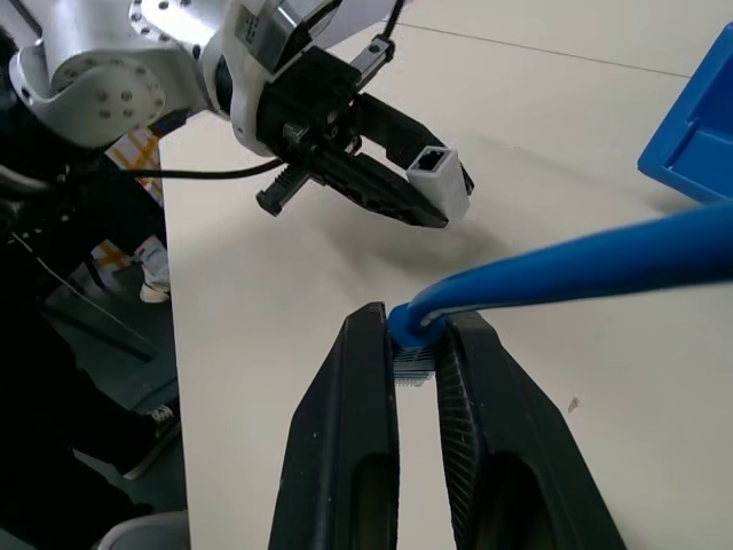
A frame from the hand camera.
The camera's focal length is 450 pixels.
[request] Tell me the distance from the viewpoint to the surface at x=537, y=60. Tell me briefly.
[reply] Approximately 38.8 cm.
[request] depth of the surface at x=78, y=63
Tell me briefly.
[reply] I'd estimate 22.4 cm.
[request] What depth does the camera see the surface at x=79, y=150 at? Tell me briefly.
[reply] That's 26.9 cm.
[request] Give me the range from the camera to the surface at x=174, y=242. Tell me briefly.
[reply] That's 39.2 cm.
